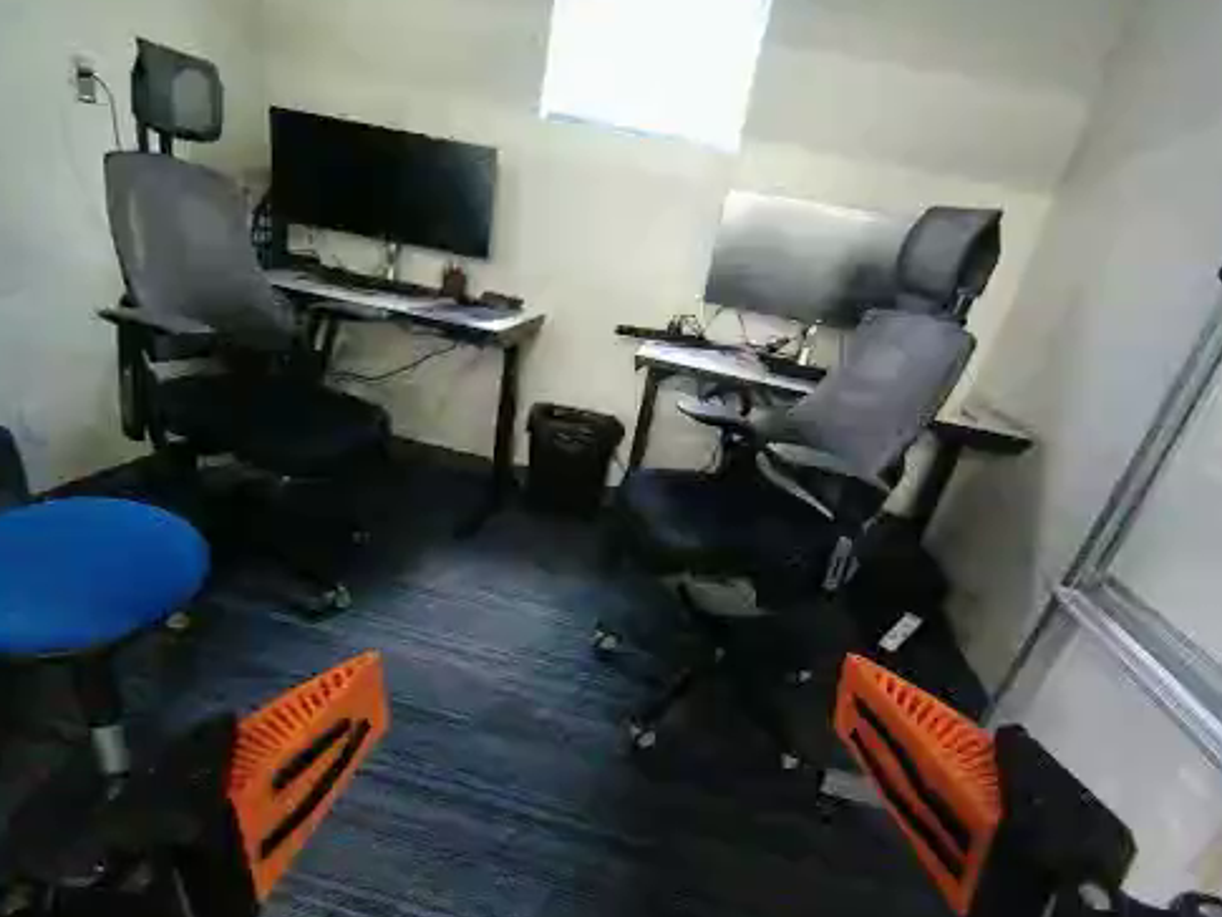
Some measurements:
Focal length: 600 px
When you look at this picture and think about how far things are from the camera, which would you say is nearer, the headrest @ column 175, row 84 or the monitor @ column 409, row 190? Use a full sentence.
Between the headrest @ column 175, row 84 and the monitor @ column 409, row 190, the one closer to the camera is the headrest.
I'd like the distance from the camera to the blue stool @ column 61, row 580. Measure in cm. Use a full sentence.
Relative to the camera, the blue stool @ column 61, row 580 sits at a depth of 76.9 cm.
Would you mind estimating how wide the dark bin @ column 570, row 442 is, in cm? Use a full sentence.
The width across the dark bin @ column 570, row 442 works out to 31.2 cm.
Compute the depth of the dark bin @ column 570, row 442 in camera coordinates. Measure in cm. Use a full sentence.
Relative to the camera, the dark bin @ column 570, row 442 sits at a depth of 235.5 cm.
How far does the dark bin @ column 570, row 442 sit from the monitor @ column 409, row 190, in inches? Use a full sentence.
The vector from the monitor @ column 409, row 190 to the dark bin @ column 570, row 442 has a length of 41.8 in.
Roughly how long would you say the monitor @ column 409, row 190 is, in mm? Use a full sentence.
Measured along its longest side, the monitor @ column 409, row 190 is about 792 mm.
